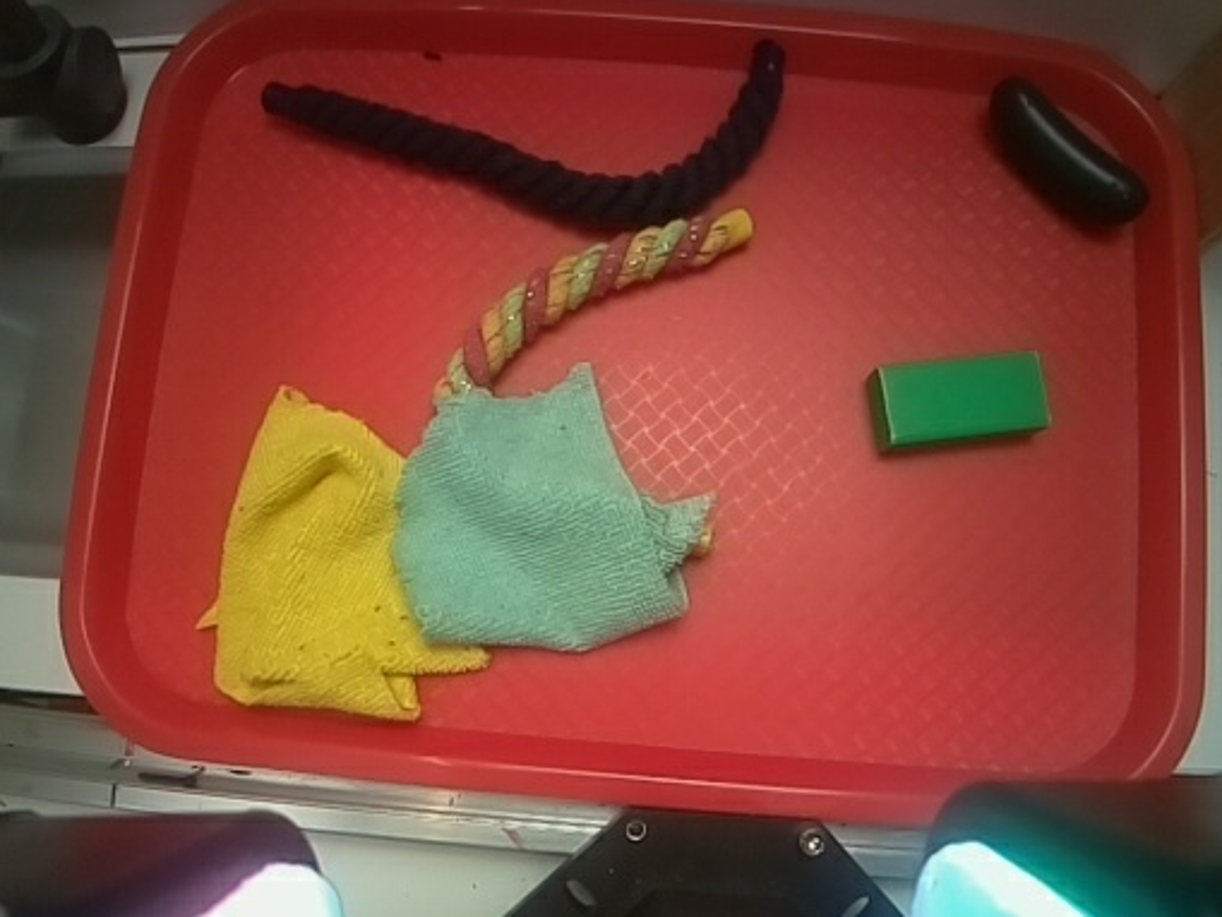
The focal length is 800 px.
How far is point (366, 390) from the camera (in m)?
0.30
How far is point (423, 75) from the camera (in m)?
0.31
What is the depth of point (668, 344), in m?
0.30
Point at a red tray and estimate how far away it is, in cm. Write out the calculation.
Pixel: (1028, 651)
Opposite edges: (97, 358), (1200, 446)
Apparent size = sqrt((1200 - 97)**2 + (446 - 358)**2) = 1107 px
Physical size ~ 41.0 cm
Distance = focal length * physical size / apparent size = 800 * 41.0 / 1107 = 29.6 cm
